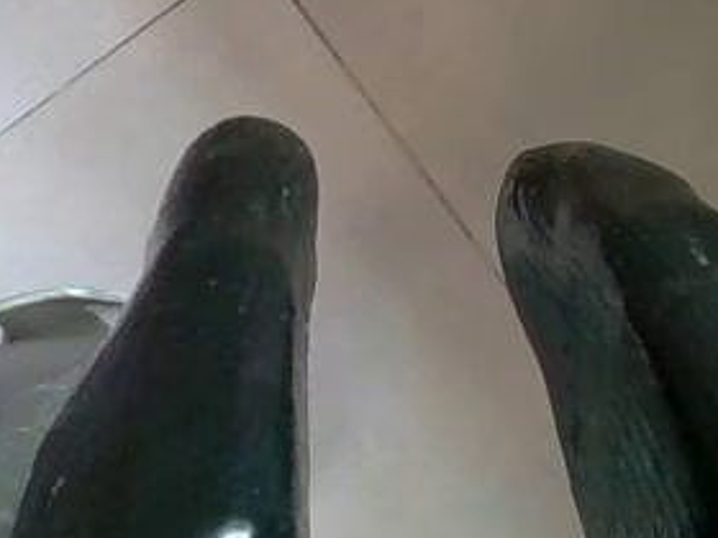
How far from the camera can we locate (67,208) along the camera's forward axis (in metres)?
0.64

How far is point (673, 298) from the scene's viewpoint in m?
0.07

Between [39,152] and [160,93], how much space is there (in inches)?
3.28

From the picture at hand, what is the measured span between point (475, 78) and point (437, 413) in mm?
208

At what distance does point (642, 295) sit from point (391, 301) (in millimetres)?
581

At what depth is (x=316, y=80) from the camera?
25.07 inches

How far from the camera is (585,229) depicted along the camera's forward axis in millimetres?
79

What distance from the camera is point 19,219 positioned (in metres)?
0.63

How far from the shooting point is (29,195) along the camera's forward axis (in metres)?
0.63

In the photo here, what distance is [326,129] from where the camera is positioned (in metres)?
0.64

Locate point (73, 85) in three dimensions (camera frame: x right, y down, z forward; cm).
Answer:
(-17.8, -11.4, 62.9)

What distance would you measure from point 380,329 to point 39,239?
0.22 metres

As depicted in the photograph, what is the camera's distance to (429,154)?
0.64 meters

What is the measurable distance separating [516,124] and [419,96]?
0.206 ft

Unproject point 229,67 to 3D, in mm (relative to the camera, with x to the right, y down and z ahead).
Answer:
(-81, -125, 633)

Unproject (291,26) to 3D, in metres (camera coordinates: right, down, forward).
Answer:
(-0.042, -0.151, 0.632)

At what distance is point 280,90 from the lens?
0.64 m
